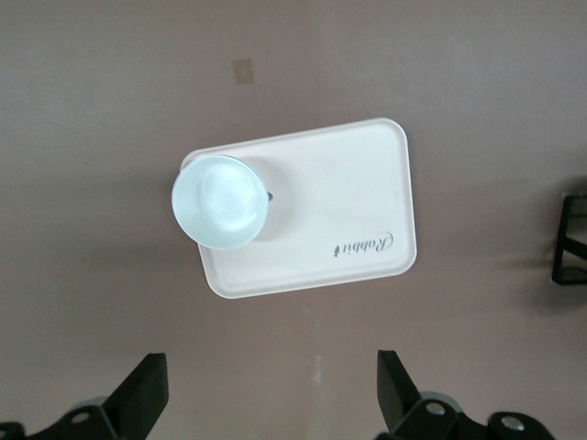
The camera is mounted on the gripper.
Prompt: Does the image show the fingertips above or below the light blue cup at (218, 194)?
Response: Below

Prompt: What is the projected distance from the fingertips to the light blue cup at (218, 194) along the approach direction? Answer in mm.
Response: Approx. 321 mm

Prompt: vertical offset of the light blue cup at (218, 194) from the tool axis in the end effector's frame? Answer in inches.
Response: Up by 2.9 in

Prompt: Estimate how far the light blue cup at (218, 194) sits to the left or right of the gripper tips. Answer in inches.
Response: Left by 3.7 in

